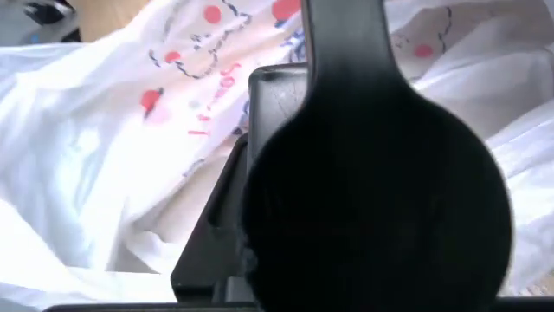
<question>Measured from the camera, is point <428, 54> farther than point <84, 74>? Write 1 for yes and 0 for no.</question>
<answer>1</answer>
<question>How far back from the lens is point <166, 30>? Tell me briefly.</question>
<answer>18.1 cm from the camera.</answer>
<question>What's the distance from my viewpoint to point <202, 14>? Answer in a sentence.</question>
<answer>The depth is 18.3 cm.</answer>
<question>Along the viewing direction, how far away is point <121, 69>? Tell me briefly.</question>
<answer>Looks like 18.4 cm.</answer>
